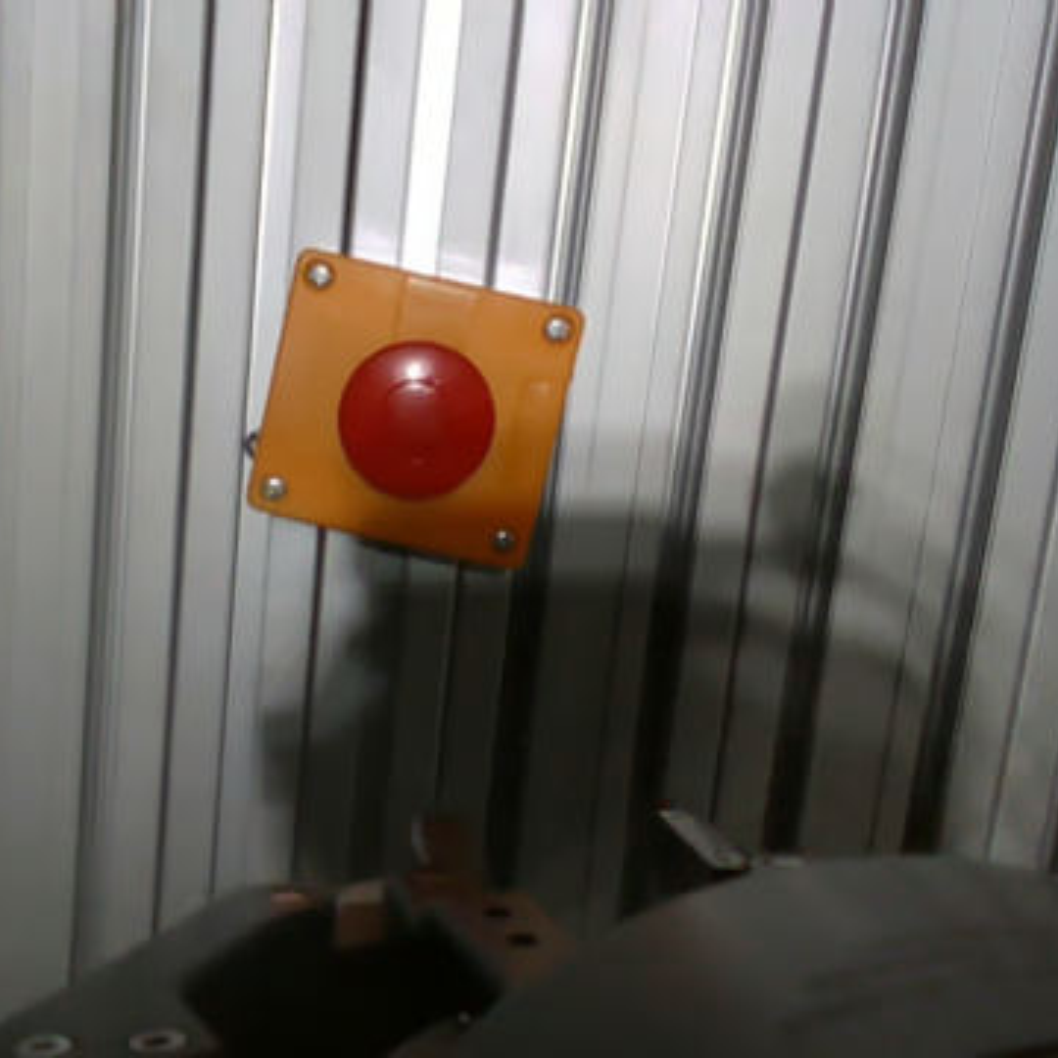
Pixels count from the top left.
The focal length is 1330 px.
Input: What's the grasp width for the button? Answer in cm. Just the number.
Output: 3.9
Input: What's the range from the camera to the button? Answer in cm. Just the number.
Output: 33.4
